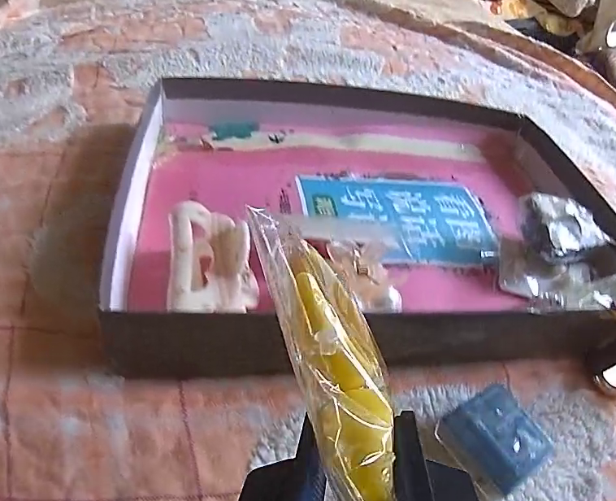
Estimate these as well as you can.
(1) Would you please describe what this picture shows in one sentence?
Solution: A gripper holds a yellow item in clear plastic wrapping in front of a shallow, pink-lined box containing a few objects, with a small blue object beside it on a patterned peach-coloured cloth.
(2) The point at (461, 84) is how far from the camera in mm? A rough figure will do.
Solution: 537 mm
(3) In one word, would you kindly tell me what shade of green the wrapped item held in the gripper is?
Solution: Yellow
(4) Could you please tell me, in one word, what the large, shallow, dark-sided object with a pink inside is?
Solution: Box
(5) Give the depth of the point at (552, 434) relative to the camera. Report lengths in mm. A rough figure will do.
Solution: 209 mm
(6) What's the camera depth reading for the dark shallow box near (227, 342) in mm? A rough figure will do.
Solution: 190 mm
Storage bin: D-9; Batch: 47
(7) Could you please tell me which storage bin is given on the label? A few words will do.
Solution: Storage bin D-9
